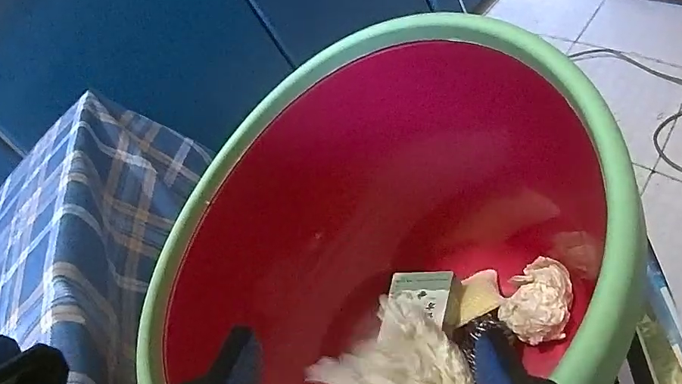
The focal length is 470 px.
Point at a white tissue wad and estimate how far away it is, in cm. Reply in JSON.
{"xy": [533, 312], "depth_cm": 33.9}
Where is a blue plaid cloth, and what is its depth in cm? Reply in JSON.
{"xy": [62, 251], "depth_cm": 24.9}
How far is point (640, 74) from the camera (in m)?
0.821
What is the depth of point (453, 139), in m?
0.291
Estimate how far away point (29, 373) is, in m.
0.124
